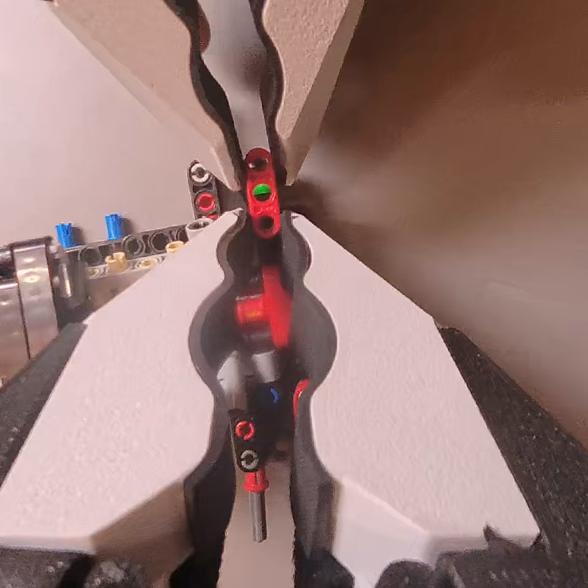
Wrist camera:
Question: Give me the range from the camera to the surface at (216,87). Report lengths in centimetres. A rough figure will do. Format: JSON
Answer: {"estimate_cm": 13}

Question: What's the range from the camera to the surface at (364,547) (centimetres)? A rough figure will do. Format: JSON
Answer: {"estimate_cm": 7}

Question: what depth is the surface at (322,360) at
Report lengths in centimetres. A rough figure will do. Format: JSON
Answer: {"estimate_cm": 10}

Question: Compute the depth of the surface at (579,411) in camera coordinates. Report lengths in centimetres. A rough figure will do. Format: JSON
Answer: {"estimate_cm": 19}

